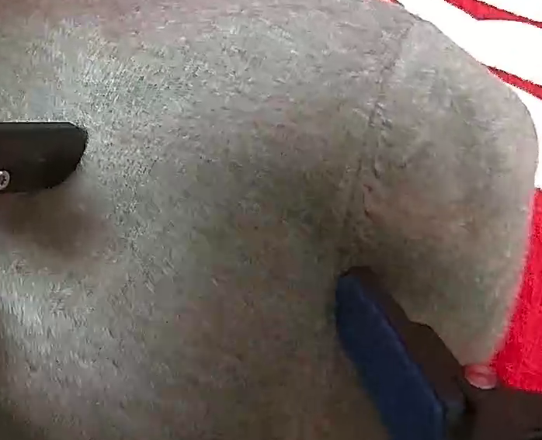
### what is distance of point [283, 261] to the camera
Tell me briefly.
Maybe 114 mm.

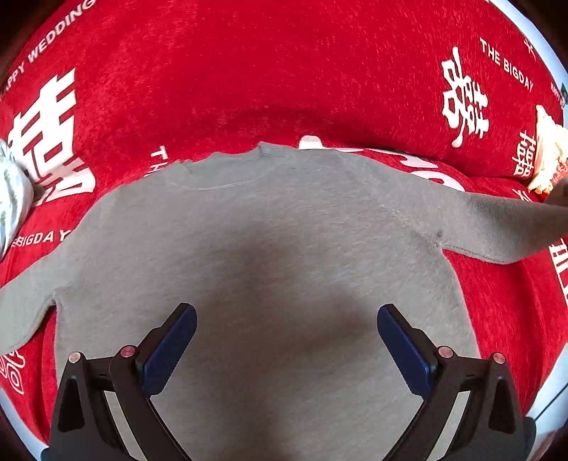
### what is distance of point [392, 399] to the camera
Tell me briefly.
Maybe 113 mm.

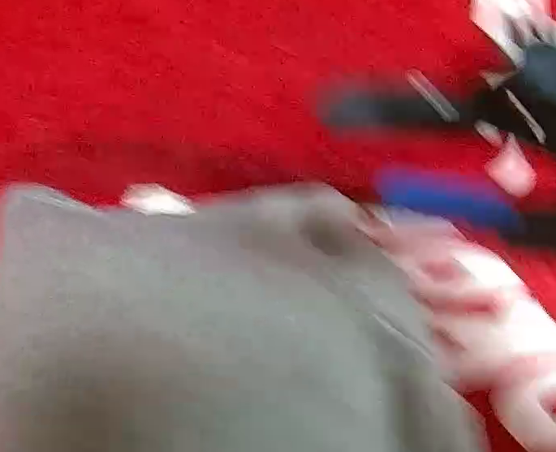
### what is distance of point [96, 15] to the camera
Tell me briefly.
Maybe 271 mm.

